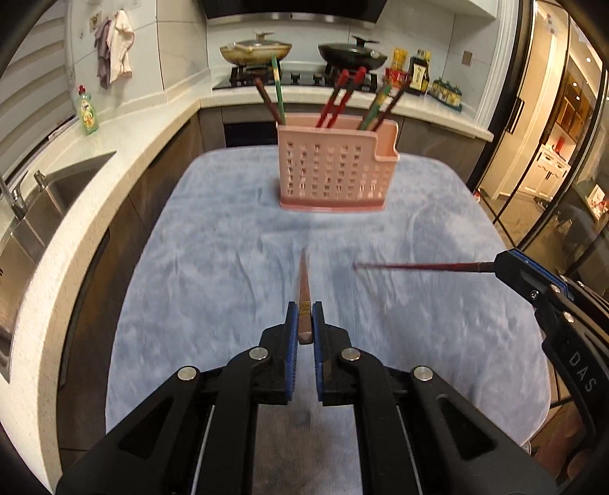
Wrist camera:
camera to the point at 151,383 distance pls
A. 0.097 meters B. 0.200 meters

B

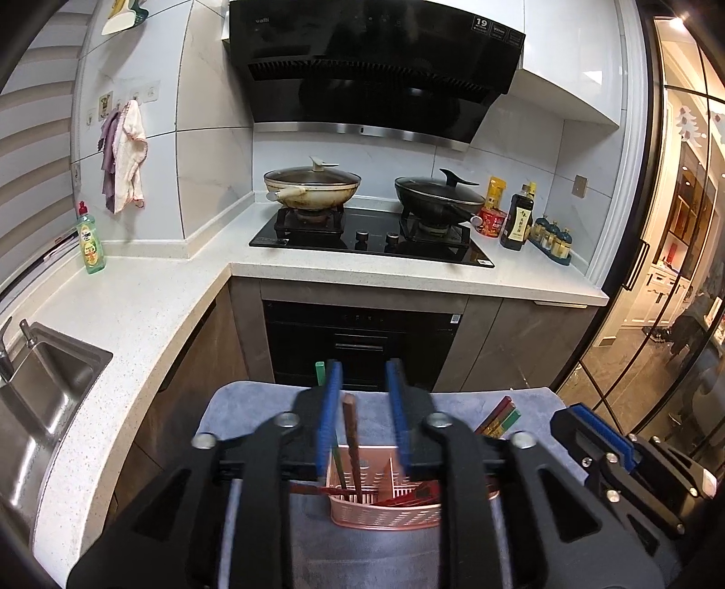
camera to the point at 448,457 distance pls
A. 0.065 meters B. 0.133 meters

A

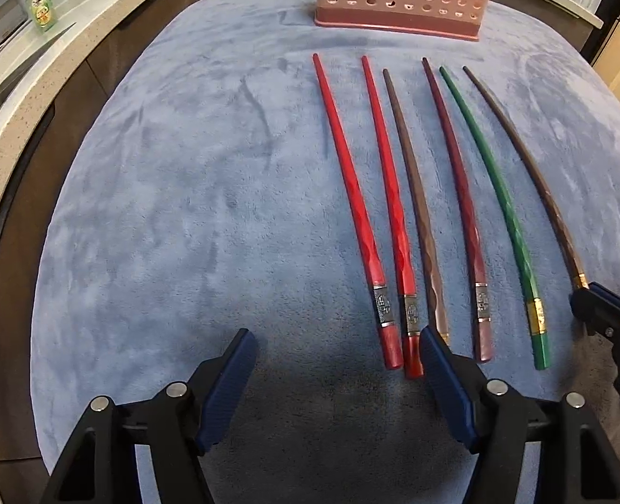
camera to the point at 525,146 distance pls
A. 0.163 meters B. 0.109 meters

A

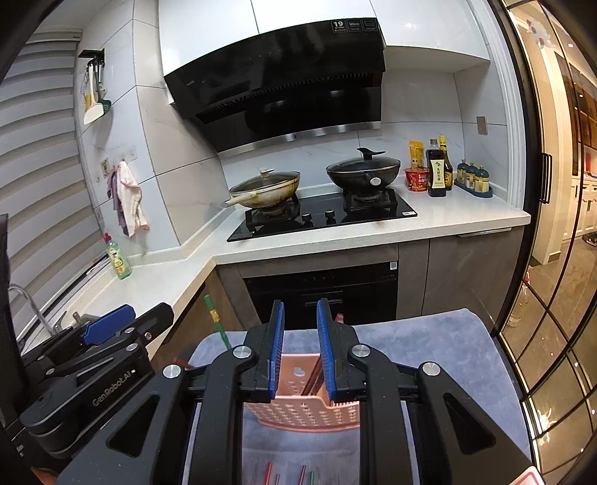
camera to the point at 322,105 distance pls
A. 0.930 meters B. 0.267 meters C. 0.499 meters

A

